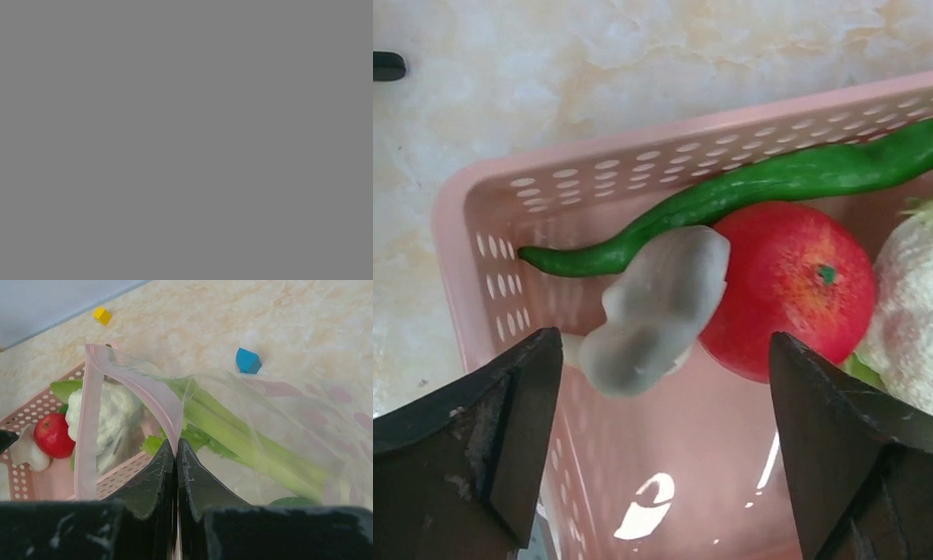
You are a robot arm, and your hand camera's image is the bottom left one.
need width of the blue block at (247, 361)
=> 3.7 cm
Where along the depth axis is the blue block at (247, 361), counting from the camera?
=> 42.0 cm
